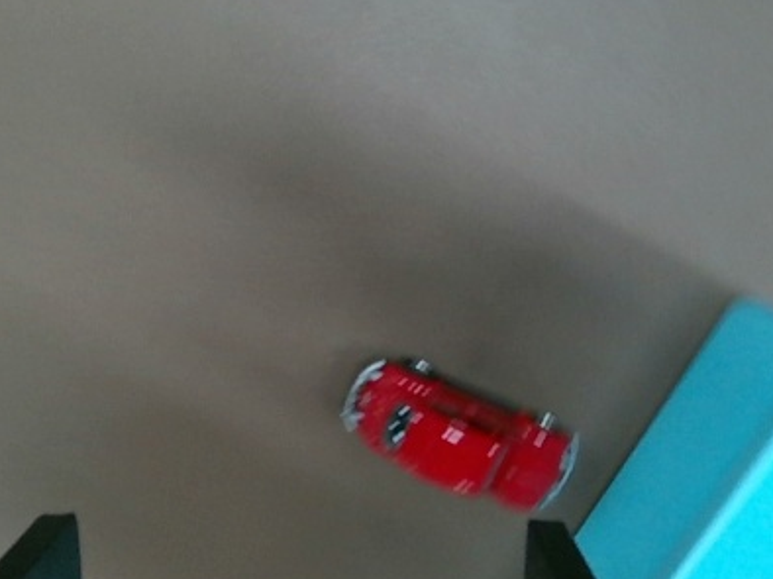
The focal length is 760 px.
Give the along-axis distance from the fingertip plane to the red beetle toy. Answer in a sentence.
I'd say 0.183m.
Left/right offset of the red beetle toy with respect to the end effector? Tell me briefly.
0.063m right or so.
